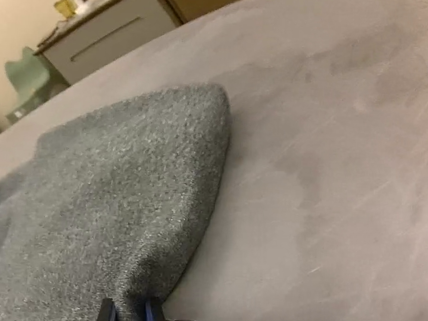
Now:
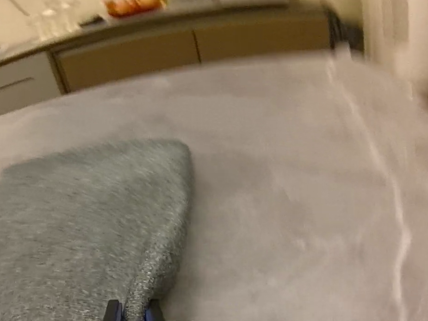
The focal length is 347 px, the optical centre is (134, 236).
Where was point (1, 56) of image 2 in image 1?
[97, 4]
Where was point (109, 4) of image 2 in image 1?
out of view
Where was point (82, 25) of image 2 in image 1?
out of view
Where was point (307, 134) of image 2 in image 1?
out of view
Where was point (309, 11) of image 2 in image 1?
out of view
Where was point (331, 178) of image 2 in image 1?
out of view
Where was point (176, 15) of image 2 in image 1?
out of view
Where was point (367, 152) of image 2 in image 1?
out of view
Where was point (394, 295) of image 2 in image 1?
out of view
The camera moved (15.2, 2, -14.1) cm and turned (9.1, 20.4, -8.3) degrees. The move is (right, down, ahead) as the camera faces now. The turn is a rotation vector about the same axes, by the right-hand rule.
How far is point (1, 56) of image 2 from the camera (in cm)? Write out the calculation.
Match in image 1: (97, 4)
Lens distortion: too large to triangulate
Estimated depth ≈ 137.5 cm
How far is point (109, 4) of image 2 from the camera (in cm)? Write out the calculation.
Match in image 1: out of view, so can't triangulate
Estimated depth ≈ 135.5 cm
